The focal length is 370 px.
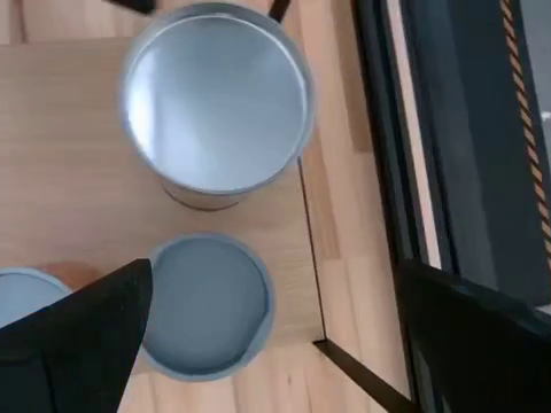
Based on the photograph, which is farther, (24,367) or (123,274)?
(123,274)

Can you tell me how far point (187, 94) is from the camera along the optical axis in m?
0.13

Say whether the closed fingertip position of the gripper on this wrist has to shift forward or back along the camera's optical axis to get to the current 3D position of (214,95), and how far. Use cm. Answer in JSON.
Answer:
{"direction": "forward", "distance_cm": 2.2}

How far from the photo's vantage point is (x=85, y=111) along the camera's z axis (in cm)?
21.1

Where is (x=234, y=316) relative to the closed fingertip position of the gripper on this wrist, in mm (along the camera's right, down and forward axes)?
(-21, 32, 62)

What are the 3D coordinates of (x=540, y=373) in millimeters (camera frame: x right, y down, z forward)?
(44, 28, 65)

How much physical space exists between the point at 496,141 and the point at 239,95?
1.38 metres

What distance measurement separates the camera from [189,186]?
5.01 inches

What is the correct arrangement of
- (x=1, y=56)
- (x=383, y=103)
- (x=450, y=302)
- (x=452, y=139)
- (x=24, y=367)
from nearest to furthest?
1. (x=24, y=367)
2. (x=450, y=302)
3. (x=1, y=56)
4. (x=383, y=103)
5. (x=452, y=139)

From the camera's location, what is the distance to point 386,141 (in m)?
0.28

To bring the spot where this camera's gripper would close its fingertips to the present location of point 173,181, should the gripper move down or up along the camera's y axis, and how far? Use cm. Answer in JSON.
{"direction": "up", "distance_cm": 2.8}

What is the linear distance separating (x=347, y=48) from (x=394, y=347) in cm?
23.2

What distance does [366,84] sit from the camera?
0.30m

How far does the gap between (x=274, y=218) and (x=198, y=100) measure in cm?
11.4

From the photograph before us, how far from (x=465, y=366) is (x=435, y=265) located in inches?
8.45

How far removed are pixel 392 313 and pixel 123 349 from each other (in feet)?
0.80

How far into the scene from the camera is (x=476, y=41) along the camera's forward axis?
129.9 cm

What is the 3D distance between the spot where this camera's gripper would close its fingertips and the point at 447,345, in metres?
0.04

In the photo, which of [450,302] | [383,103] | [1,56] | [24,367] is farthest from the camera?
[383,103]

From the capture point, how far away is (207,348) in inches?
6.56

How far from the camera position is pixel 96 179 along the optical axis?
210 mm

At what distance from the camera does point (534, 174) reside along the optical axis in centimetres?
131.8

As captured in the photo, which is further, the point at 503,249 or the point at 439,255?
the point at 503,249

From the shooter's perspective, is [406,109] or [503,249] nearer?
[406,109]

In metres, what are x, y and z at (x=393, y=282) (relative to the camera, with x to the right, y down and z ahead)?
(0.089, 0.058, 0.290)

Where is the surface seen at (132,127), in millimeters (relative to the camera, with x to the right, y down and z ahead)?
(-49, -27, 124)

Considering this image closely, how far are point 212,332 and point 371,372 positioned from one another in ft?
0.53
